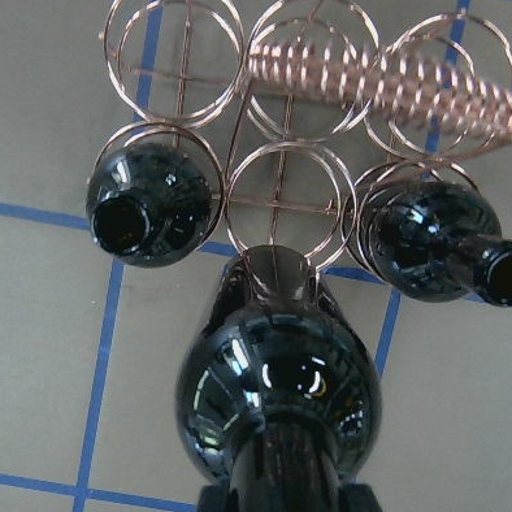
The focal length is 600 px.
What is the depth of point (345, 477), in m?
0.195
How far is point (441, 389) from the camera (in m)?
0.534
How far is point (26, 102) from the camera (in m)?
0.478
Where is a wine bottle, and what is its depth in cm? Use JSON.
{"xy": [148, 196], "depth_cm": 25.6}
